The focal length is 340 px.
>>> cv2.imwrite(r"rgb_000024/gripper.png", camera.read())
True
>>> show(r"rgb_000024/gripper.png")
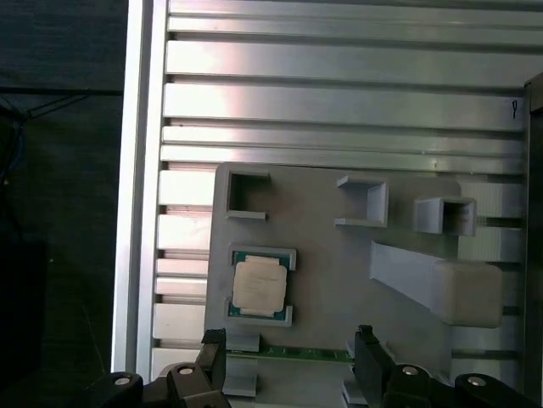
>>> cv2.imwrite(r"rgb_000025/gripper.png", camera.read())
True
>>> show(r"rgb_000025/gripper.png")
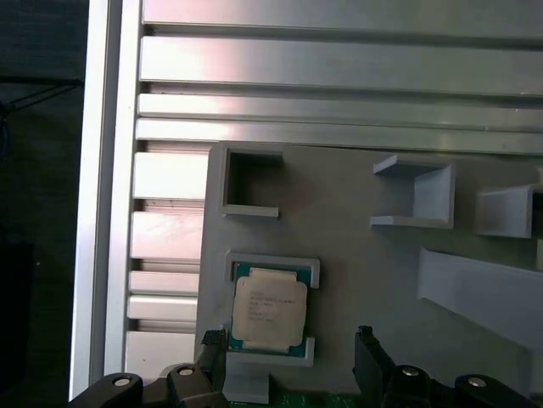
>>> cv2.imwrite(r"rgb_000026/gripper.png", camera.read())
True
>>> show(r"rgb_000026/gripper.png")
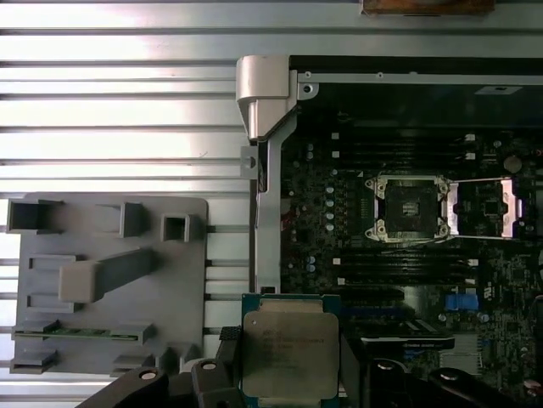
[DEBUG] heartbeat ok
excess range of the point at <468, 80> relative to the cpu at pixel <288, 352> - 8.1 cm
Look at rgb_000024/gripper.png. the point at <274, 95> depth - 30.7 cm
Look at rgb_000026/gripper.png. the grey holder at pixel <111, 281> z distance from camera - 28.5 cm
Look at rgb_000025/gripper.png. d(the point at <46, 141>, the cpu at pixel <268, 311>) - 119.0 cm
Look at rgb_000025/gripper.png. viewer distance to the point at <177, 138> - 22.8 cm
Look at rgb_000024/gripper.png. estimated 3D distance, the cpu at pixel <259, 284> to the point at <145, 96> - 19.9 cm
